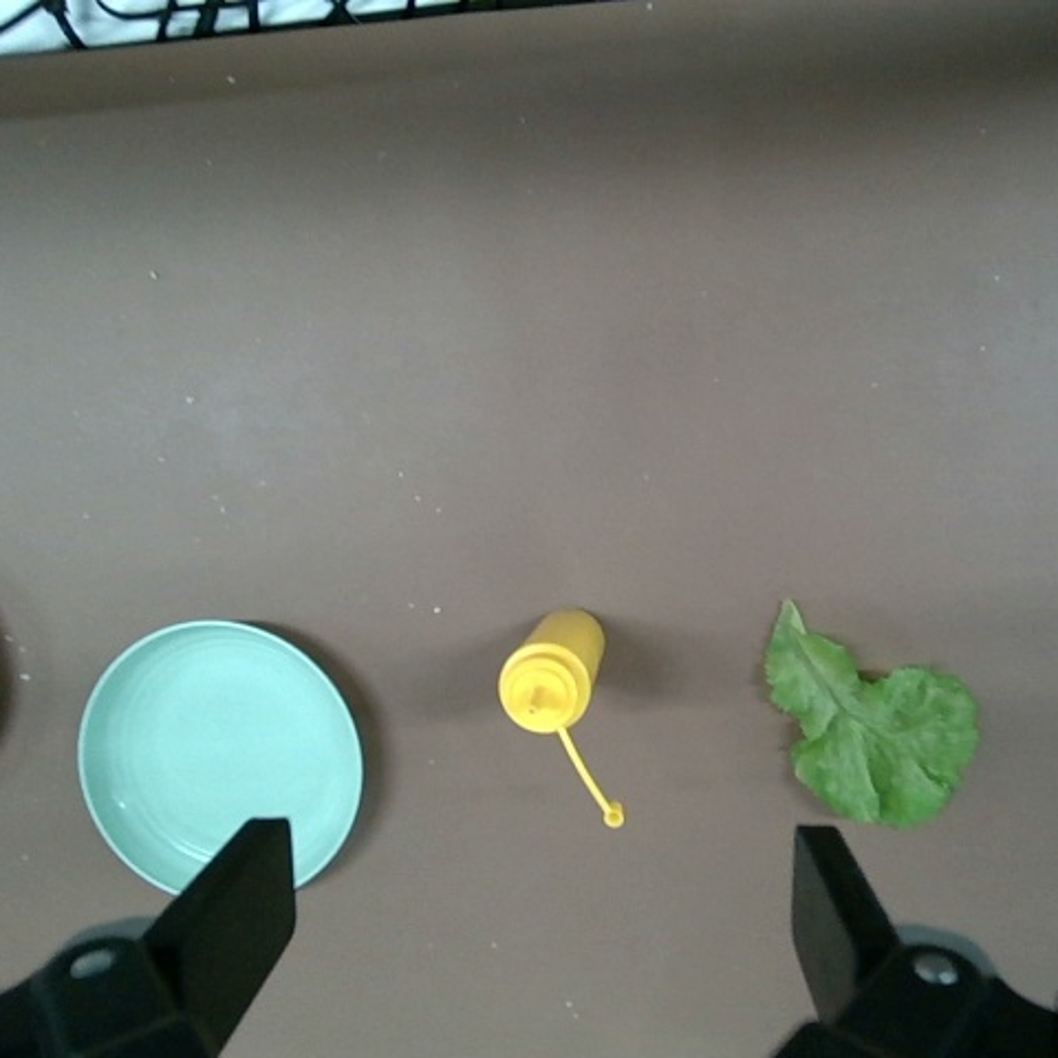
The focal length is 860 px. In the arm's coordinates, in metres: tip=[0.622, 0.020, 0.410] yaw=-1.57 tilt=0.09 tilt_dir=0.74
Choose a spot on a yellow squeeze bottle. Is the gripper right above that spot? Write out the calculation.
Yellow squeeze bottle: at (549, 673)
Spot straight below the gripper: (624, 592)
Offset right in the picture ≈ -0.033 m
Offset up in the picture ≈ -0.025 m
Picture right, in the arm's axes = (cos(yaw), sin(yaw)) = (cos(-1.57), sin(-1.57)) = (0.001, -1.000)
Picture up, in the arm's axes = (-sin(yaw), cos(yaw)) = (1.000, 0.001)
Move = offset right * picture right + offset up * picture up = -0.033 * (0.001, -1.000) + (-0.025) * (1.000, 0.001) = (-0.025, 0.033) m
New position = tip + move = (0.622, 0.020) + (-0.025, 0.033) = (0.597, 0.053) m
Length of the move = sqrt((-0.025)^2 + 0.033^2) = 0.041 m
Lined up (within 0.02 m)? 0.041 >= 0.02, so no
